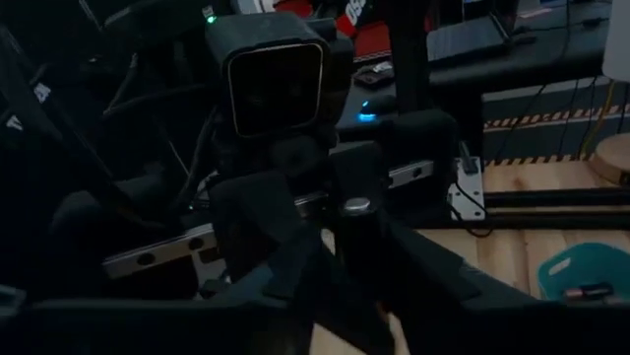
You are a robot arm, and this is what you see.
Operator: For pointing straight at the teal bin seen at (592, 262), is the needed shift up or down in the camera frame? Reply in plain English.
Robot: In the gripper's camera frame, the direction toward the teal bin seen at (592, 262) is down.
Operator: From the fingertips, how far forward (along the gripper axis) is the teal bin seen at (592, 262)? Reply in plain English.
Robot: Looking down the gripper's axis, the fingertips are behind the teal bin seen at (592, 262) by 224 mm.
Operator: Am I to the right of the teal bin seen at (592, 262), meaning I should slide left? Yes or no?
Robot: no
